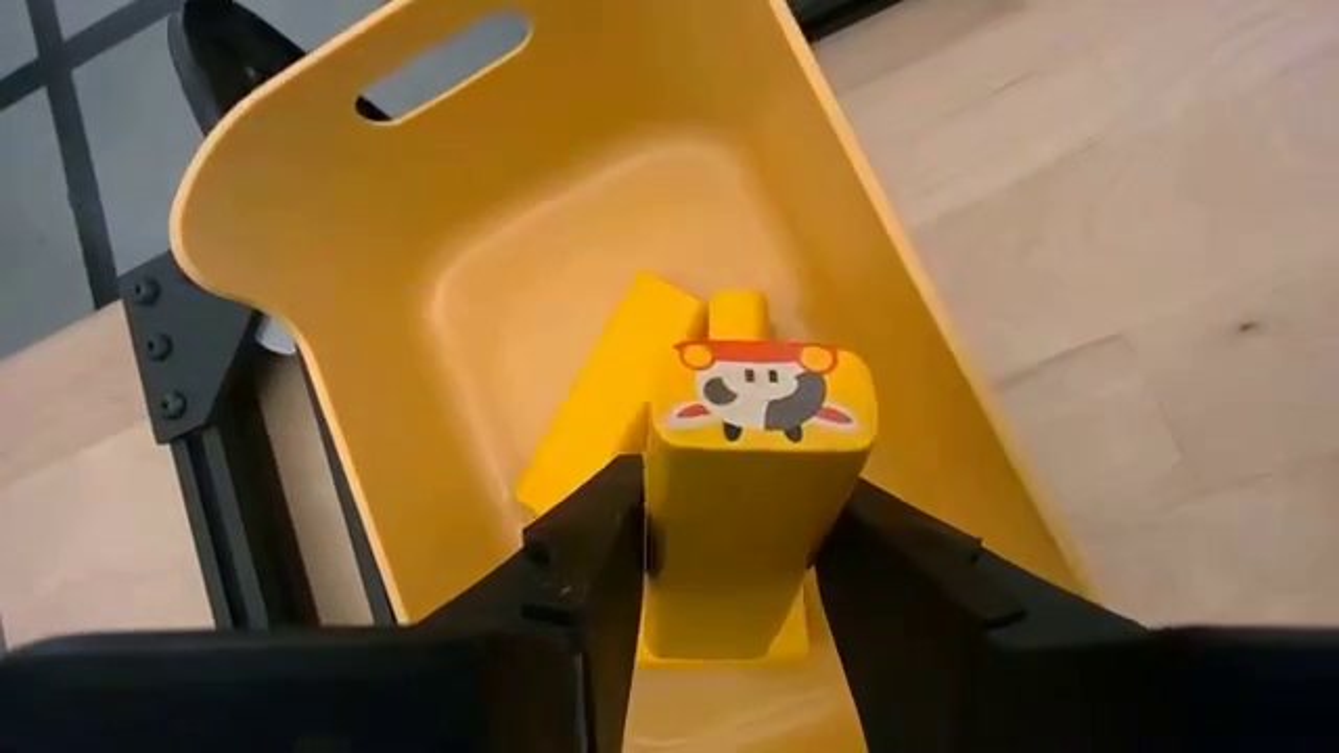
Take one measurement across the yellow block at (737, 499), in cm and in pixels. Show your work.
Real size ≈ 2.4 cm
Endpoints: (648, 496), (844, 503)
Size in pixels = √((844 - 648)² + (503 - 496)²) = 196 px
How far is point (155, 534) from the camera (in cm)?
22.5
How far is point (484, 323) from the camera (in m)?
0.206
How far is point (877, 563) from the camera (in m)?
0.078
